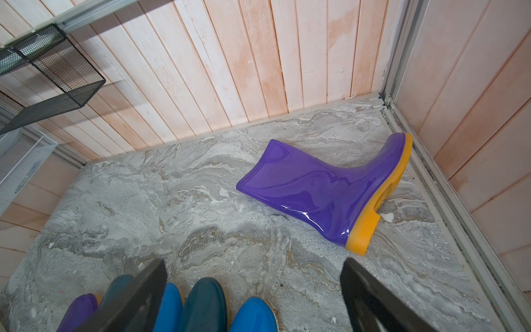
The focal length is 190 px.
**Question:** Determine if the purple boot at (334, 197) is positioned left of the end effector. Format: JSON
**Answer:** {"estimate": false}

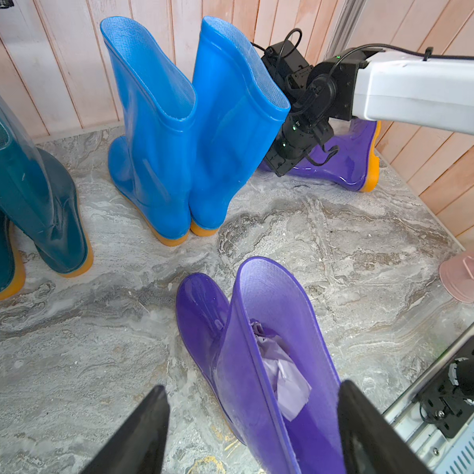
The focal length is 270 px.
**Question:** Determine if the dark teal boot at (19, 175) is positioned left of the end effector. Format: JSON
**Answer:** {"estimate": true}

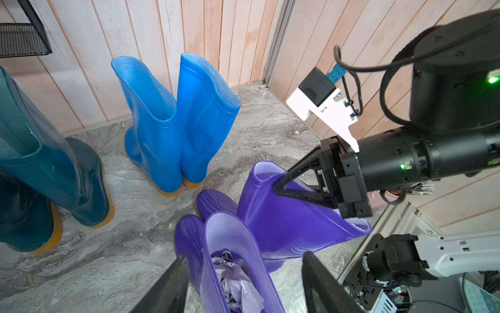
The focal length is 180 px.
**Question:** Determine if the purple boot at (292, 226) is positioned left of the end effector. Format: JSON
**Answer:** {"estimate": false}

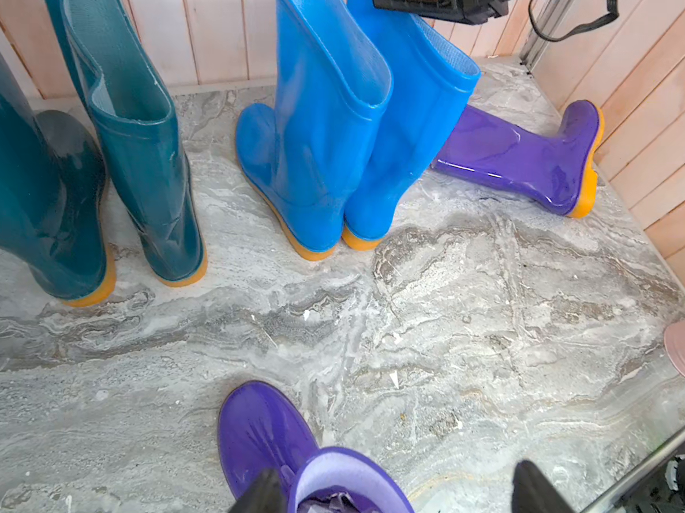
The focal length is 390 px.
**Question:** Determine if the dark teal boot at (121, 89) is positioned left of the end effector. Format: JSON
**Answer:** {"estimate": true}

